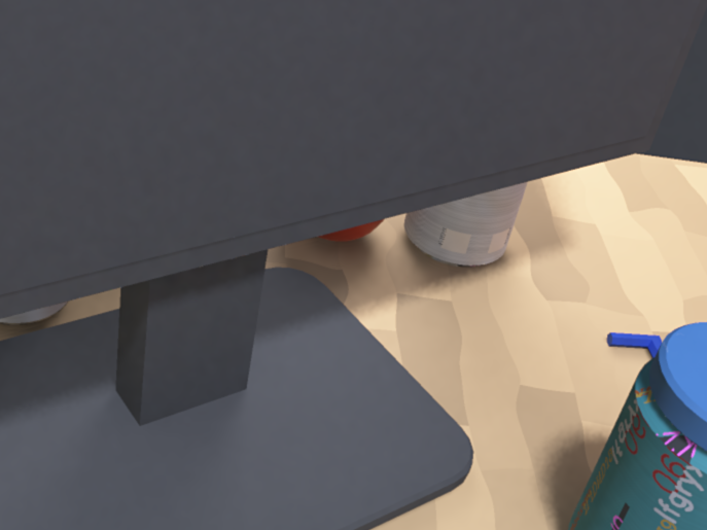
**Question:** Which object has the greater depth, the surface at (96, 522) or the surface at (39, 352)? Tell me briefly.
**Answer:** Farther: the surface at (39, 352)

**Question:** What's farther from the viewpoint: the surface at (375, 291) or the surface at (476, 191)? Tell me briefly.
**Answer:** the surface at (375, 291)

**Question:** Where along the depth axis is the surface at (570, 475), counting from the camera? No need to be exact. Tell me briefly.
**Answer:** I'd estimate 19 inches.

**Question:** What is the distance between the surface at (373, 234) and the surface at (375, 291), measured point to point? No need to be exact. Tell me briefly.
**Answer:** I get 2 inches.

